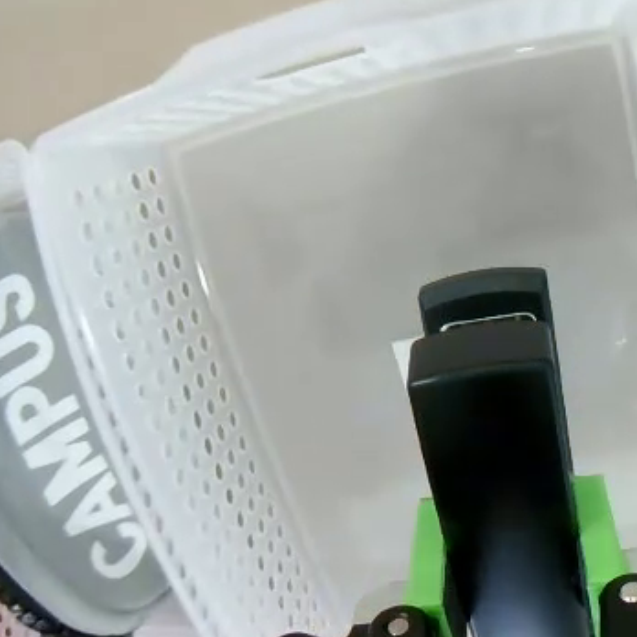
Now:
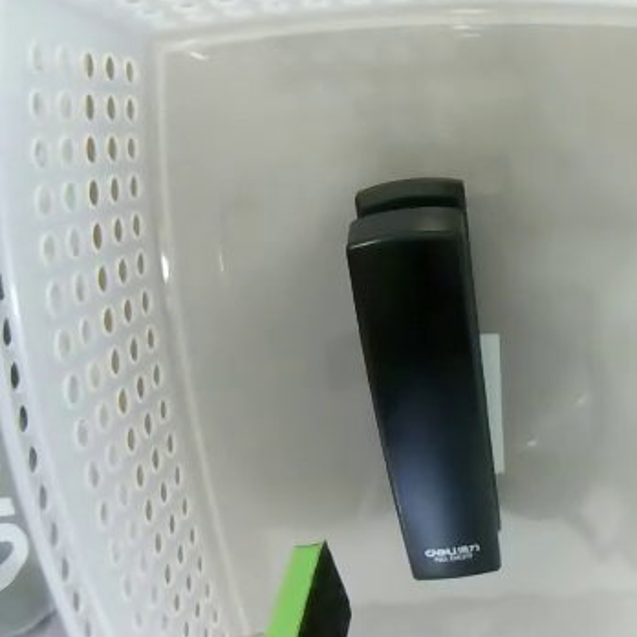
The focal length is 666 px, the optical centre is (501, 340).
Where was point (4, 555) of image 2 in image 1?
[128, 547]
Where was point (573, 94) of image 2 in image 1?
[495, 125]
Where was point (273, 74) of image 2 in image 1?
[261, 156]
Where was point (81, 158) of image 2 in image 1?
[129, 257]
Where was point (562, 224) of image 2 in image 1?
[507, 232]
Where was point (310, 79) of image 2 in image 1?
[289, 156]
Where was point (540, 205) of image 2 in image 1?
[486, 220]
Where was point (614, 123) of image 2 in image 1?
[533, 142]
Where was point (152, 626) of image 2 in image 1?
[240, 582]
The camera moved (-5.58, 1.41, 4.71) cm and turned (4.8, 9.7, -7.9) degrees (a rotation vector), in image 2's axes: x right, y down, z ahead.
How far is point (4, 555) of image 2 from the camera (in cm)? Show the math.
In image 1: (128, 547)
Lens distortion: too large to triangulate
Depth by eye ~ 18.7 cm
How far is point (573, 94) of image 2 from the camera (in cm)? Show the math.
In image 1: (495, 125)
Lens distortion: too large to triangulate
Depth by eye ~ 19.5 cm
